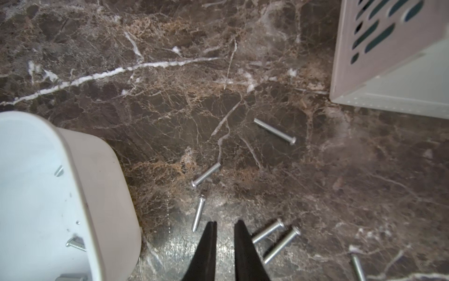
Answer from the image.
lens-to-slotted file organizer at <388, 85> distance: 10.8 centimetres.
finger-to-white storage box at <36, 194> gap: 22.1 centimetres.
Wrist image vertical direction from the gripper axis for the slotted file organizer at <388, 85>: Up.
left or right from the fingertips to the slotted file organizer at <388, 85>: Right.
